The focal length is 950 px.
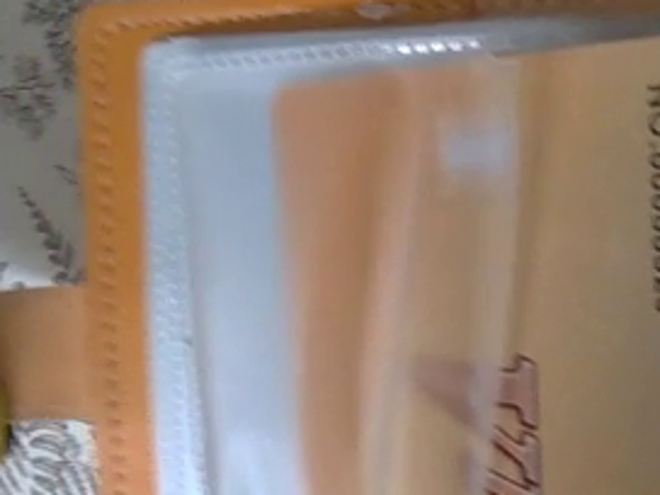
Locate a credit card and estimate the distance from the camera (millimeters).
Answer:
(554,350), 107 millimeters

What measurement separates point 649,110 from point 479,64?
0.02 m

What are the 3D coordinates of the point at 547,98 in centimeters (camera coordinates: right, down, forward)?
(2.5, -1.7, 10.8)

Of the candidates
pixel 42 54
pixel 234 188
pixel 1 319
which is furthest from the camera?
pixel 42 54

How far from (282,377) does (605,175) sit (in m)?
0.05

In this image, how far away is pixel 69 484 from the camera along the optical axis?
21.2cm

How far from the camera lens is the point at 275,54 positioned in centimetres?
12.2

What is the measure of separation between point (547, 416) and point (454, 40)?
1.80 inches

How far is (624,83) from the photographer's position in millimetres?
103

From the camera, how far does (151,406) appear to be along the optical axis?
140mm

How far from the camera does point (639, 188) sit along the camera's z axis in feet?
0.34

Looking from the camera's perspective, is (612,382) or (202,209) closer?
(612,382)

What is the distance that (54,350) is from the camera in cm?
14.6

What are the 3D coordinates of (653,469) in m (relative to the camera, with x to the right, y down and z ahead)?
(0.036, 0.025, 0.102)

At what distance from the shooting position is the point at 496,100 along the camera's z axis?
4.35 inches

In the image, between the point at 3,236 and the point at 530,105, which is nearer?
the point at 530,105

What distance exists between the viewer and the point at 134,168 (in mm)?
136
